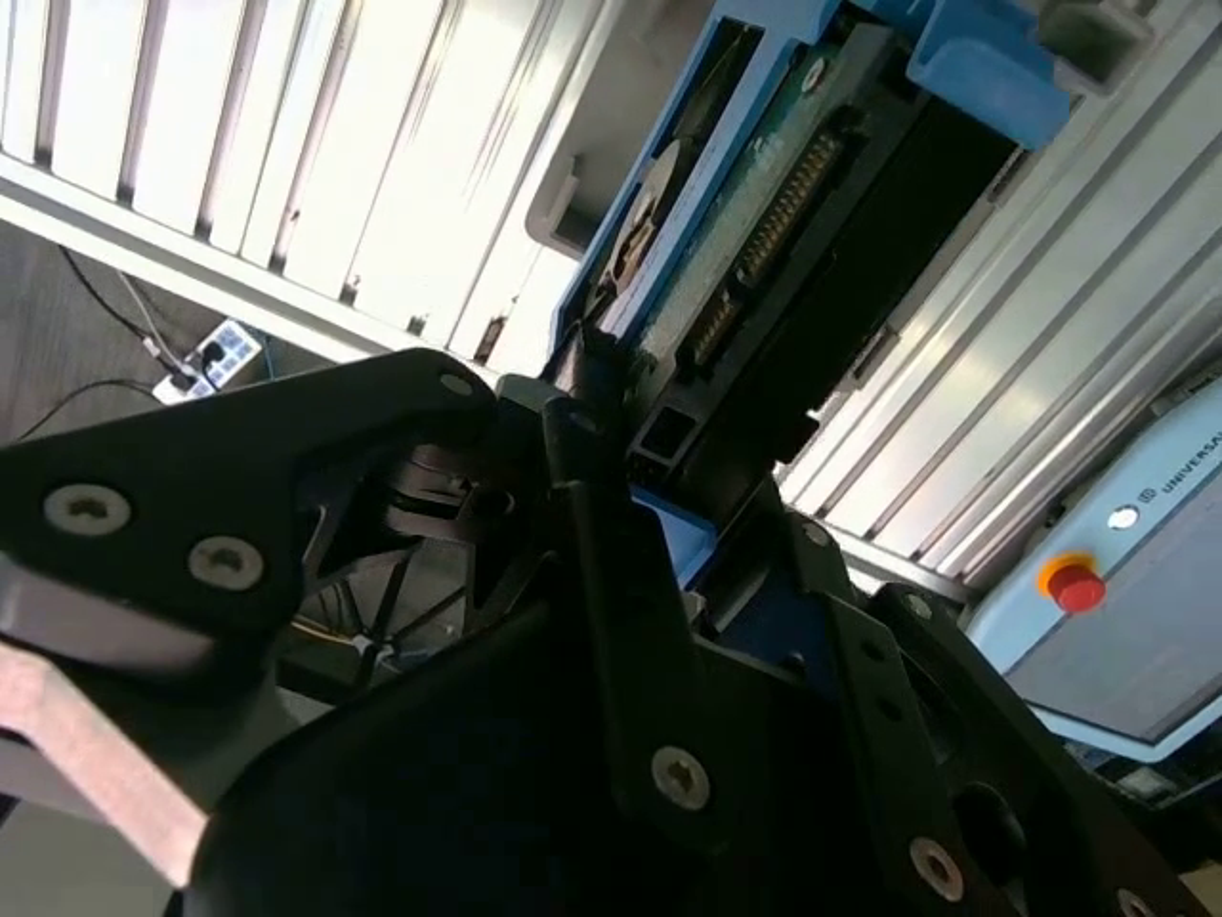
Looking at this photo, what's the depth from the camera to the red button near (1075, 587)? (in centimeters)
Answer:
Maybe 45.4 cm.
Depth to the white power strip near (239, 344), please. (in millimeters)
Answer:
Close to 1316 mm.
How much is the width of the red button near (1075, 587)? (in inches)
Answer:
Maybe 1.2 in.
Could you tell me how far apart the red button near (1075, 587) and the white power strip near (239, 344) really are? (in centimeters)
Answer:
About 129.3 cm, straight-line.
